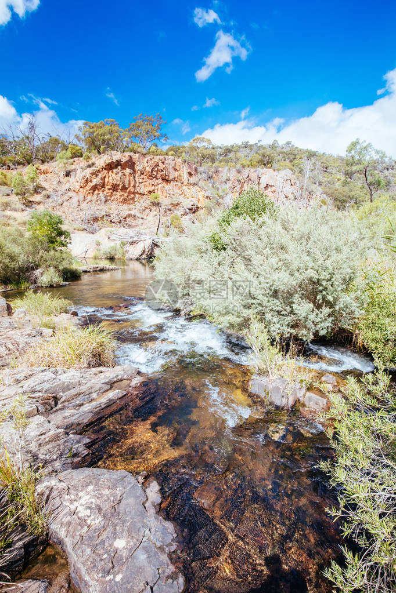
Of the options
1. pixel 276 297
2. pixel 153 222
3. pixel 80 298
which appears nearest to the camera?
pixel 276 297

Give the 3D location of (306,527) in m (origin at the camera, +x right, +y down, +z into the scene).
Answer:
(1.18, 2.52, 2.68)

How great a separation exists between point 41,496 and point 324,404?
4426 mm

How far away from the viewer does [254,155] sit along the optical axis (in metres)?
59.6

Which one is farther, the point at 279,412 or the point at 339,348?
the point at 339,348

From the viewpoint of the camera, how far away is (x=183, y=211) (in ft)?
154

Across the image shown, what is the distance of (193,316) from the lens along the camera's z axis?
10367 mm

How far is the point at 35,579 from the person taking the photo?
6.73 feet

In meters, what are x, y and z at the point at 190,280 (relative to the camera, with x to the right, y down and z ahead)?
(-0.32, -0.64, 10.09)

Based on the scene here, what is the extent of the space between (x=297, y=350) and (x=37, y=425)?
5.62 meters

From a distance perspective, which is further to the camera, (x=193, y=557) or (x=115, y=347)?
(x=115, y=347)

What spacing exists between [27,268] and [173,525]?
18.5 m

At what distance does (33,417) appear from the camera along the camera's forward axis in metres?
4.02

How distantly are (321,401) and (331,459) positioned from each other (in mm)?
1152

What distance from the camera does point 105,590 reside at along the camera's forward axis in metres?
1.93

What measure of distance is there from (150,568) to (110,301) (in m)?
12.4

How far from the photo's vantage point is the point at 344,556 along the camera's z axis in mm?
2420

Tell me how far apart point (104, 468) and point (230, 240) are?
6928 millimetres

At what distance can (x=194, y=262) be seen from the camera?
395 inches

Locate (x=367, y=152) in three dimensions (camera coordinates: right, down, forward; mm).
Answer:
(17030, -14547, 24719)

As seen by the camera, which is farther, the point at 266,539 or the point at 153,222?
the point at 153,222

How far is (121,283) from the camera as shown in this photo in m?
18.6

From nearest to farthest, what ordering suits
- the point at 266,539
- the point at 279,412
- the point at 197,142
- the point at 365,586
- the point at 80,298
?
the point at 365,586 → the point at 266,539 → the point at 279,412 → the point at 80,298 → the point at 197,142
